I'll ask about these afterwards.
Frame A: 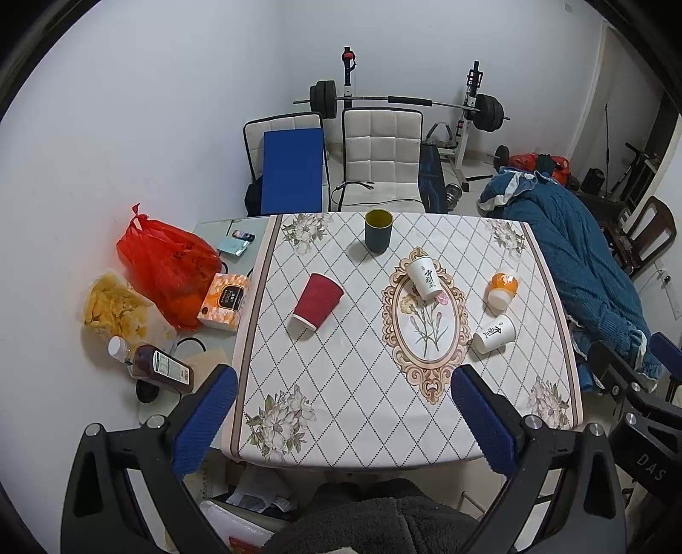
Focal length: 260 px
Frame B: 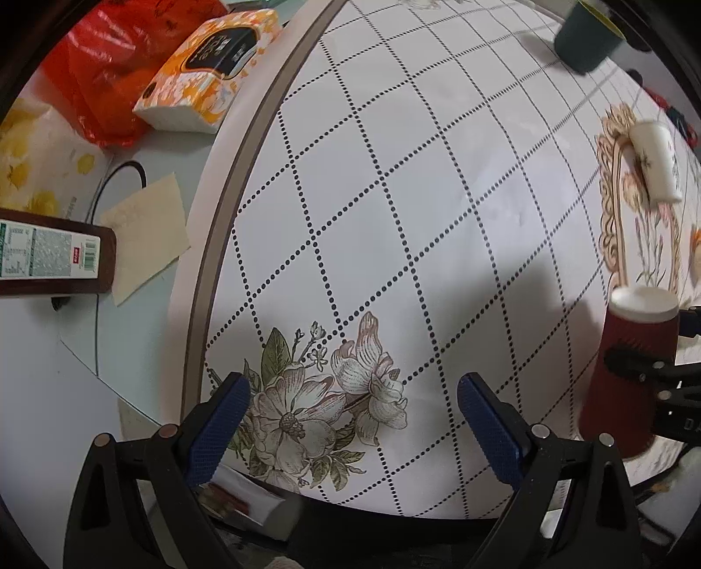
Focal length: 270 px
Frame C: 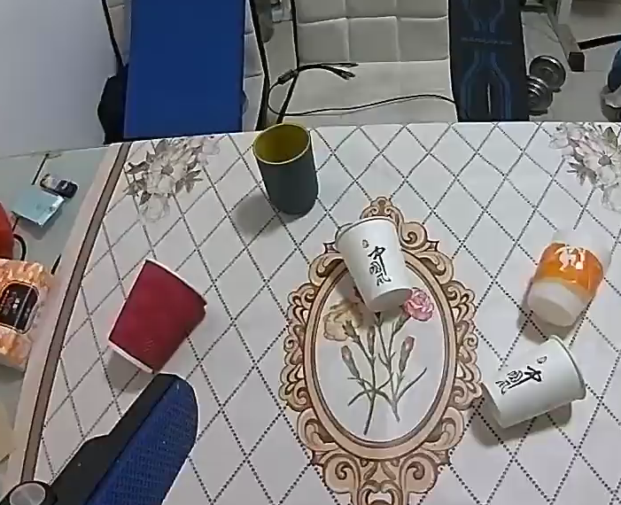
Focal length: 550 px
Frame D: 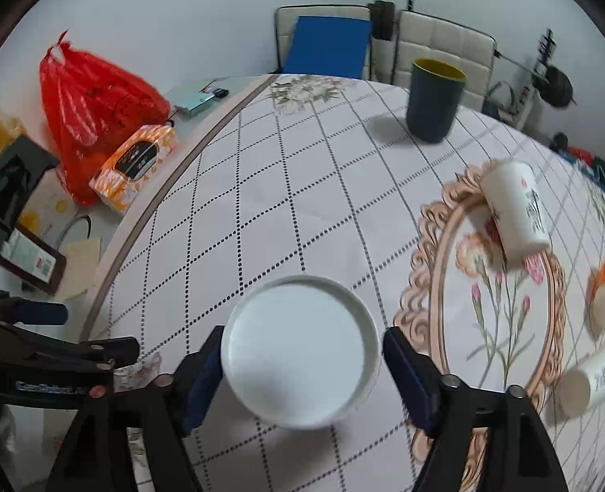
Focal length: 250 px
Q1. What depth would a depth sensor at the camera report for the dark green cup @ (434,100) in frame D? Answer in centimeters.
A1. 22.2

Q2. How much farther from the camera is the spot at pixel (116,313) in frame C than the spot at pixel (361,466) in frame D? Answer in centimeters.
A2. 54.0

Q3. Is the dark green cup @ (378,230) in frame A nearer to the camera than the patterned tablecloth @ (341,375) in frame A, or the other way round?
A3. patterned tablecloth

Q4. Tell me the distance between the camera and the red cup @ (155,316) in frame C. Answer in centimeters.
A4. 59.0

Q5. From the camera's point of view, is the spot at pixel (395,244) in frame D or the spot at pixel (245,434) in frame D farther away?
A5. spot at pixel (395,244) in frame D

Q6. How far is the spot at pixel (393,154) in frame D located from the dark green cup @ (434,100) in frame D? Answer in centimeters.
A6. 8.7

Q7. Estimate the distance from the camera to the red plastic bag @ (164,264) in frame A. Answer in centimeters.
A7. 51.7

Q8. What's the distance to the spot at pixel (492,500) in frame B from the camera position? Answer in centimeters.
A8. 16.7

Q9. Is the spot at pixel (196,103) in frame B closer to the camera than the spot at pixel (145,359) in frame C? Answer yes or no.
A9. Yes.

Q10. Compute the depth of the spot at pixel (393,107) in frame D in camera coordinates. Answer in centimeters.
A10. 32.2

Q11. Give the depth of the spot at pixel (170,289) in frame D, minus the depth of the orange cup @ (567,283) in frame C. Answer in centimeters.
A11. -31.0

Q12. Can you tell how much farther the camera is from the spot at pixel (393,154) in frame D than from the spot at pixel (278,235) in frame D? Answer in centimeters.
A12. 4.0

